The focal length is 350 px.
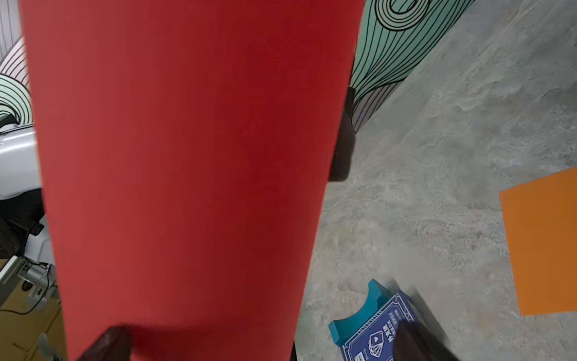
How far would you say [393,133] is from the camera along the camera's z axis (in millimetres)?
574

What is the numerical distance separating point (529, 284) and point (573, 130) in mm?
143

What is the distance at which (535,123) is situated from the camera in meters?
0.38

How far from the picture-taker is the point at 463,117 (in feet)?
1.54

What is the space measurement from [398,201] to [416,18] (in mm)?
377

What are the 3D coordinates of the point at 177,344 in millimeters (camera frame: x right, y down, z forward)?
(-31, 41, 96)

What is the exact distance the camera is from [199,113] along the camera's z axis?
0.07 metres

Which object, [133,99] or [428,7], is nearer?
[133,99]

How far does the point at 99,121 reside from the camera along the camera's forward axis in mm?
70

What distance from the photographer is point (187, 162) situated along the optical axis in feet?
0.24

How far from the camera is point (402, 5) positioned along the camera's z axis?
65.0 centimetres

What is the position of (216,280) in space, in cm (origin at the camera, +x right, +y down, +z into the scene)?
(-1.9, 2.3, 8.9)

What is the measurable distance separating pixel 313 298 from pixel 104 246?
454 millimetres

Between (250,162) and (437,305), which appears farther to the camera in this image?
(437,305)

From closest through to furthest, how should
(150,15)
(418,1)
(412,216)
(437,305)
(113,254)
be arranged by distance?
(150,15)
(113,254)
(437,305)
(412,216)
(418,1)

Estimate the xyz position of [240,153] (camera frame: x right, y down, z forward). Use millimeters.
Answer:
(-11, -6, 77)

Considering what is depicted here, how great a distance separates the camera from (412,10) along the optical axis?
65.6cm

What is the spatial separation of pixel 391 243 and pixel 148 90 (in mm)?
424

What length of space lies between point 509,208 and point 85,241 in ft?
1.22

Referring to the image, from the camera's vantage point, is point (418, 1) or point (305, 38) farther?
point (418, 1)

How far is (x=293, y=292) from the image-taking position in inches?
4.14

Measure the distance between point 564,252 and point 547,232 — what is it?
0.83 inches

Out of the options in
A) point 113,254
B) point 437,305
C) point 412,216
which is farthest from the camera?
point 412,216
